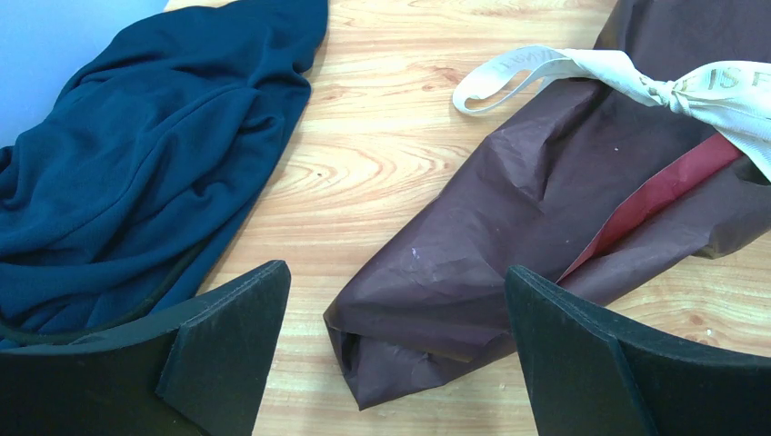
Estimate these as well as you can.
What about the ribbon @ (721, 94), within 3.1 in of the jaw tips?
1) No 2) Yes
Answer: 1
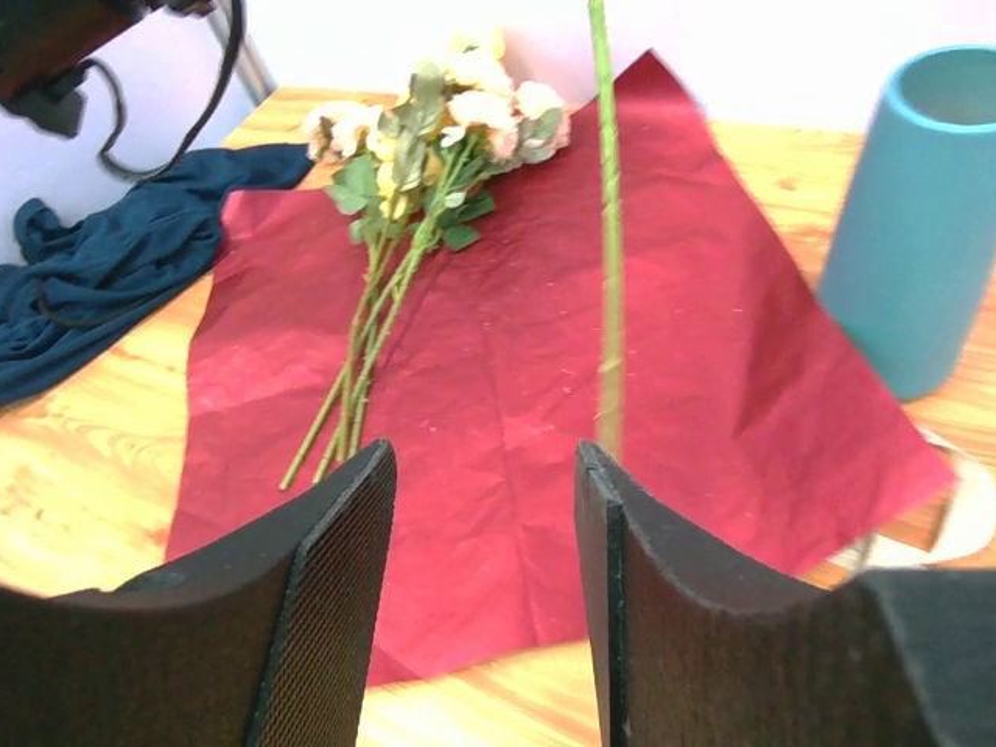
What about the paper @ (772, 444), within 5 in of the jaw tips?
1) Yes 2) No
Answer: 2
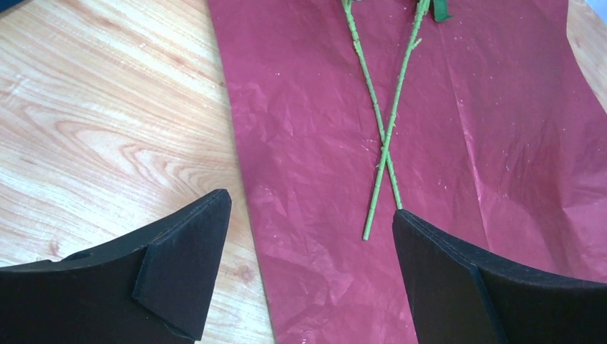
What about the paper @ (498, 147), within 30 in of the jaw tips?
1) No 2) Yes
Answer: 2
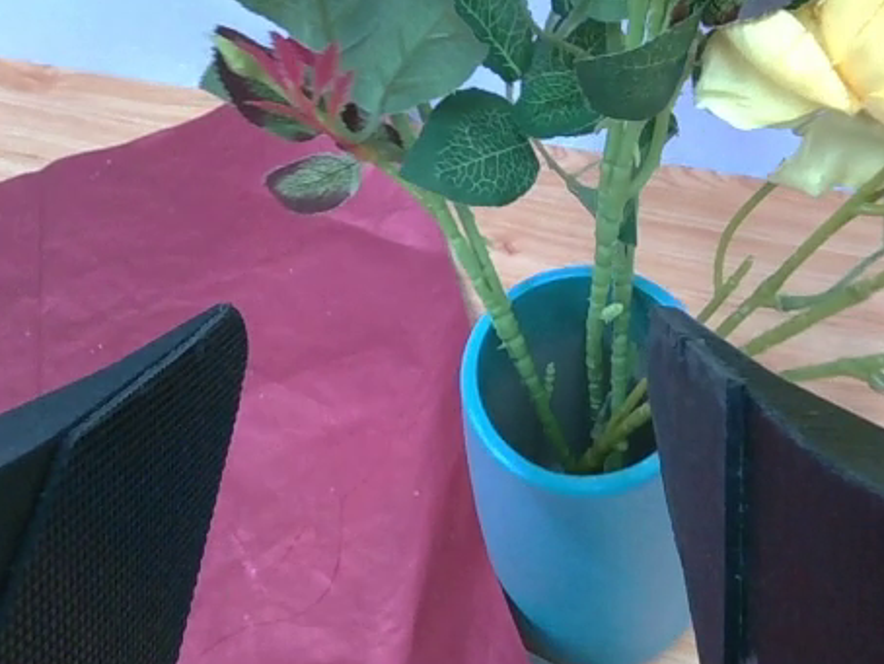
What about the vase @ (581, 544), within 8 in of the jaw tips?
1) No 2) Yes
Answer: 2
